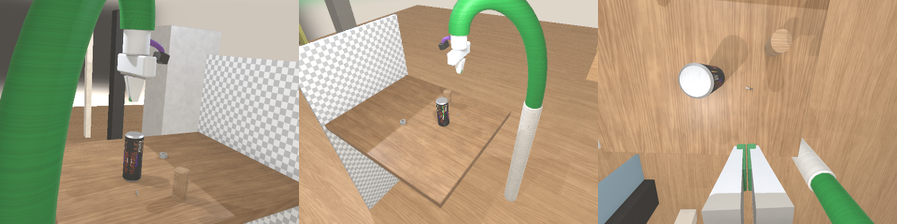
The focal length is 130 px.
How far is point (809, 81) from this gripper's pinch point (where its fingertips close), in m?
0.297

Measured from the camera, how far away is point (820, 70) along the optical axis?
3.692 feet

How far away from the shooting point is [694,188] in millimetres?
1465

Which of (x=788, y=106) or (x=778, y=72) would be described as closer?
(x=778, y=72)

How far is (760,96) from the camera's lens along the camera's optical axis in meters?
0.338

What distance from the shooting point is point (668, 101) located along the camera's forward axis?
1.093 ft

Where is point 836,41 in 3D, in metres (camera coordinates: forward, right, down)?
(1.061, 0.729, -0.576)

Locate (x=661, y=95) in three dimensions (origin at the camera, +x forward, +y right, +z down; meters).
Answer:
(0.327, -0.218, -0.043)

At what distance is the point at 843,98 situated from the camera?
1209mm

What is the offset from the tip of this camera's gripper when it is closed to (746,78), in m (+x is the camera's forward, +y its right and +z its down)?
(0.218, -0.001, -0.117)

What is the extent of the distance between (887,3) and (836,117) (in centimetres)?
95.2

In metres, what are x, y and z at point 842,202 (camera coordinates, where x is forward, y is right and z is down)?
(0.304, 0.224, 0.212)

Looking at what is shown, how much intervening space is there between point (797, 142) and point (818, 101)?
99.3 cm

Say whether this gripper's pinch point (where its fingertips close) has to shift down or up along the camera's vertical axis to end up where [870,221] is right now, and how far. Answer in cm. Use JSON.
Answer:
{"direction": "down", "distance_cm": 18.9}

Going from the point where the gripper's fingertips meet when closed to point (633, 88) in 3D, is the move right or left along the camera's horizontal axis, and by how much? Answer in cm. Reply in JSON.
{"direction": "left", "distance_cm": 28.1}

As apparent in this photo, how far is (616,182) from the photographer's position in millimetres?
1078

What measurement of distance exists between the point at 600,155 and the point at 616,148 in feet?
4.827

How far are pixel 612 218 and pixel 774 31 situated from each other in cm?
170.0

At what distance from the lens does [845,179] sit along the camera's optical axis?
1.506 meters

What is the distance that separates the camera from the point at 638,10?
0.273m

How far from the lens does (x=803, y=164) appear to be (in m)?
0.452

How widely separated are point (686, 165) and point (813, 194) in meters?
1.512

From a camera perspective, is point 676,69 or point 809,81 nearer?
point 676,69

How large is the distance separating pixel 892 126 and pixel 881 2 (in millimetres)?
1124
